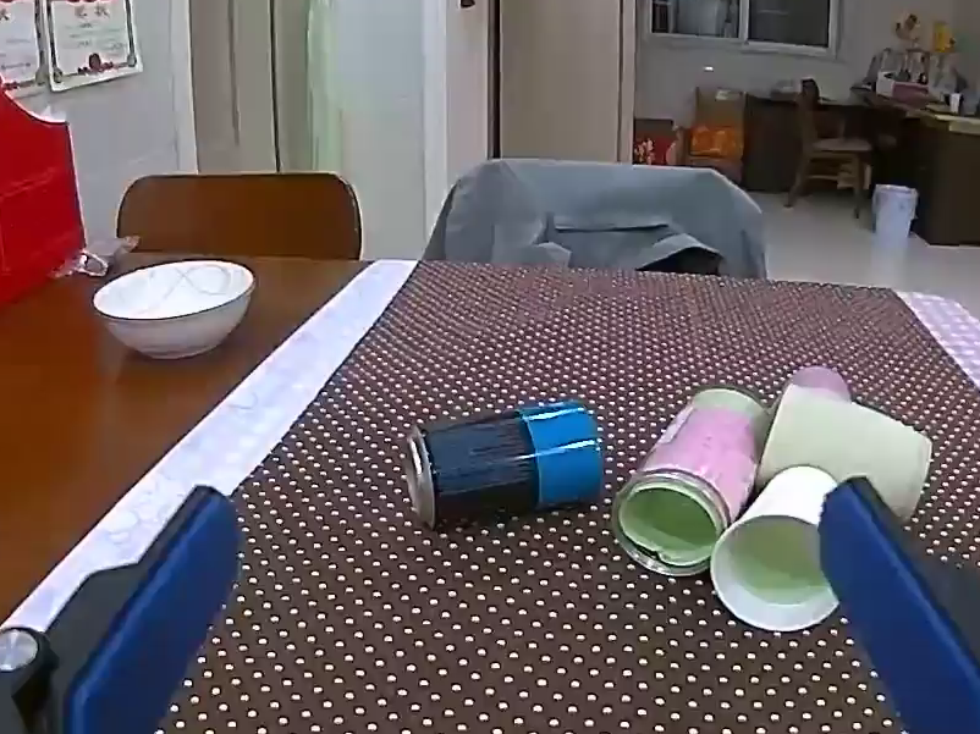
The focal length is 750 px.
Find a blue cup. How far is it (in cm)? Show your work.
Position in the image: (506, 463)
Opposite edges: (409, 484), (602, 446)
Apparent size = sqrt((602 - 409)**2 + (484 - 446)**2) = 197 px
Actual size ~ 12.1 cm
Depth = focal length * actual size / apparent size = 750 * 12.1 / 197 = 46.1 cm
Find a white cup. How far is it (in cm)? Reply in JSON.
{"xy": [777, 546], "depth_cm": 36.7}
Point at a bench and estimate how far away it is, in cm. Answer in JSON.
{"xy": [55, 370], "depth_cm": 63.6}
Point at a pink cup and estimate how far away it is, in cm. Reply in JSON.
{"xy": [691, 486], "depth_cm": 39.2}
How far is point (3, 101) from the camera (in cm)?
76.1
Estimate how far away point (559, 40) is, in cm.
398.5
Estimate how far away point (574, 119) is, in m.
4.123
